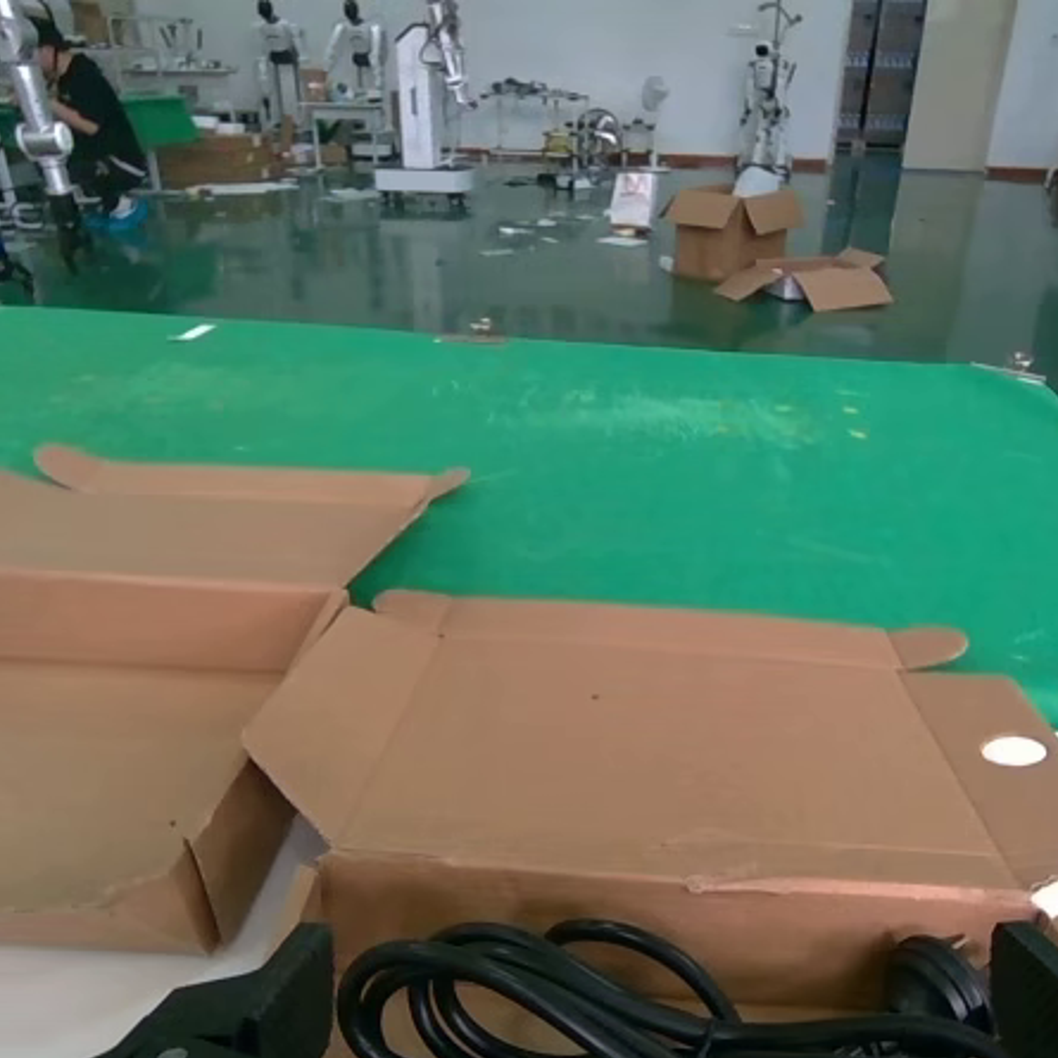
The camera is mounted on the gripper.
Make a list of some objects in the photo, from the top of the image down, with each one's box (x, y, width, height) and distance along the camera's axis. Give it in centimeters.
1. cardboard box: [300, 67, 30, 35], 626.9 cm
2. cardboard box: [663, 183, 143, 100], 352.6 cm
3. cardboard box: [716, 247, 178, 64], 332.5 cm

